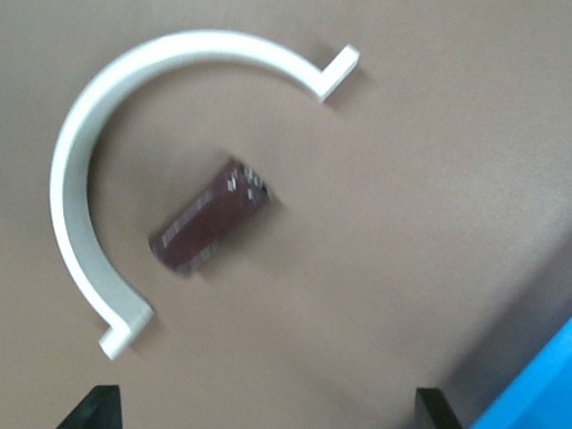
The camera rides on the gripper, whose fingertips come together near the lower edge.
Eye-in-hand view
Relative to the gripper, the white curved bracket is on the left.
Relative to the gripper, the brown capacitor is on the left.
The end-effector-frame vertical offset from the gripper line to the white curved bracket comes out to two centimetres up.
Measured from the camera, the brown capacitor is twenty-four centimetres away.
